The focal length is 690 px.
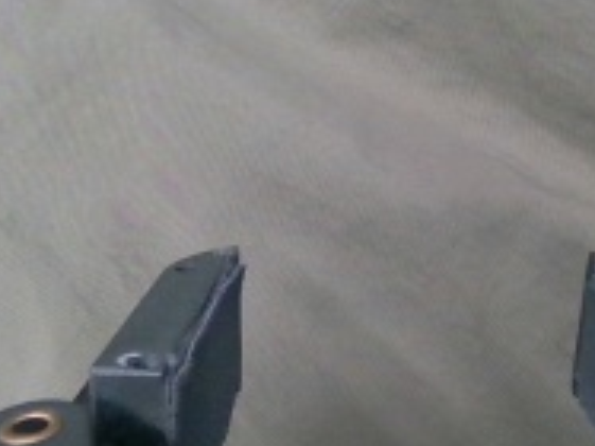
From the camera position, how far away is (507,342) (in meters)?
0.13

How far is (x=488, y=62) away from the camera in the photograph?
166 millimetres

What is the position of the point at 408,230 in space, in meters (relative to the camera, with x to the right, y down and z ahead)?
(0.024, 0.002, 0.147)

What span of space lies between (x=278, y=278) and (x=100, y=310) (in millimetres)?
38

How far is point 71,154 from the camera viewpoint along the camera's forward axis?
0.562ft

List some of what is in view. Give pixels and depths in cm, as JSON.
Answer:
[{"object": "garment", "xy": [434, 90], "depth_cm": 16.4}]

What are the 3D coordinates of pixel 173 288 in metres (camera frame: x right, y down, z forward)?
(-0.015, 0.008, 0.088)

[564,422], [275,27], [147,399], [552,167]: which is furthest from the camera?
[275,27]

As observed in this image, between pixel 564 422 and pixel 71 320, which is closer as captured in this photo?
pixel 564 422

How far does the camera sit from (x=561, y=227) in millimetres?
141

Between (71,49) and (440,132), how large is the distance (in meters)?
0.10

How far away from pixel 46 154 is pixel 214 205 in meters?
0.05

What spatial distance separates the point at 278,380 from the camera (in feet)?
0.44

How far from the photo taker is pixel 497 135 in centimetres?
15.5

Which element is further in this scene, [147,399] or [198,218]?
[198,218]

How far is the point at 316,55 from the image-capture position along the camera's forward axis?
6.89 inches

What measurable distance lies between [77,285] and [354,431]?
6.8 centimetres

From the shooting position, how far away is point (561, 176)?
147 mm
